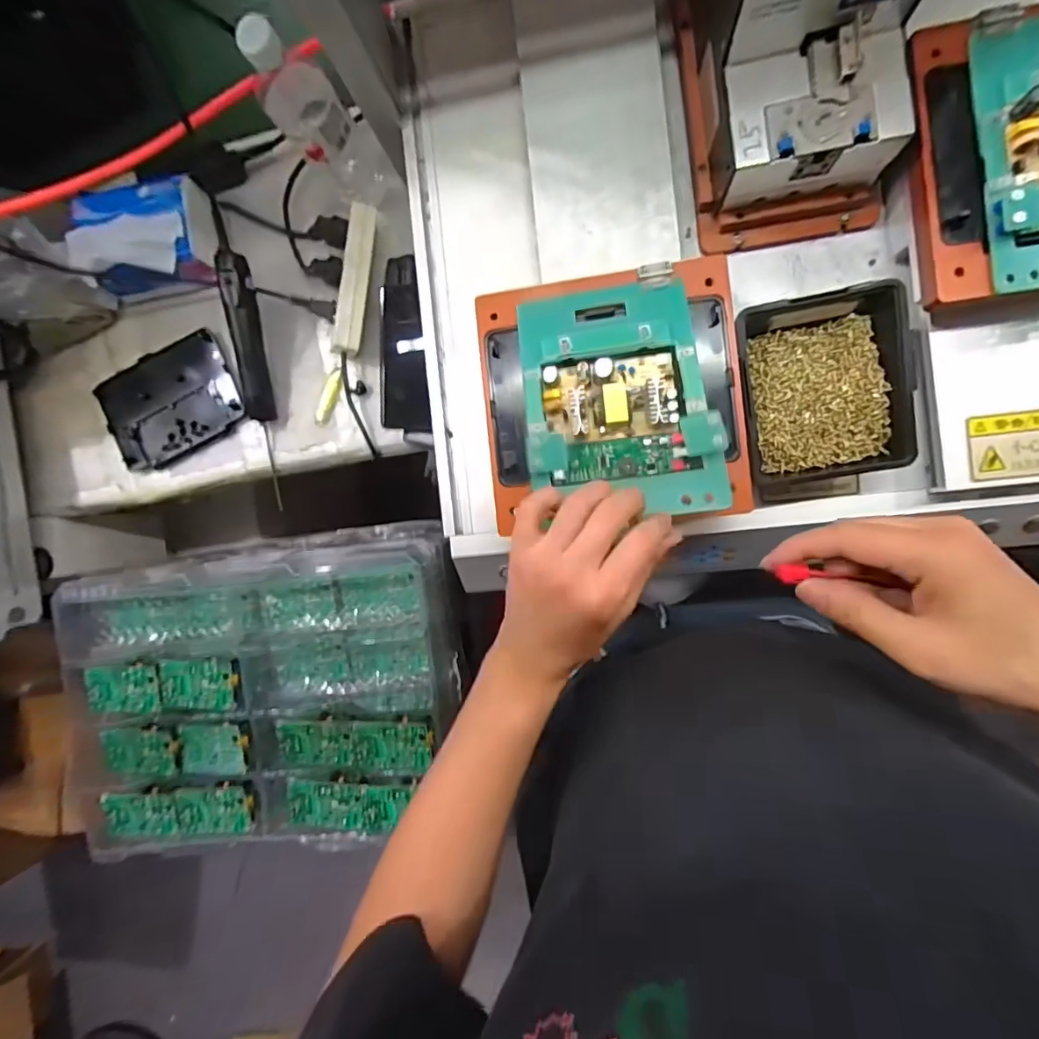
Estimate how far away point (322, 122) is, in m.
0.517
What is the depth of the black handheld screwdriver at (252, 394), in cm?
67.1
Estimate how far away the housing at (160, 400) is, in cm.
69.8
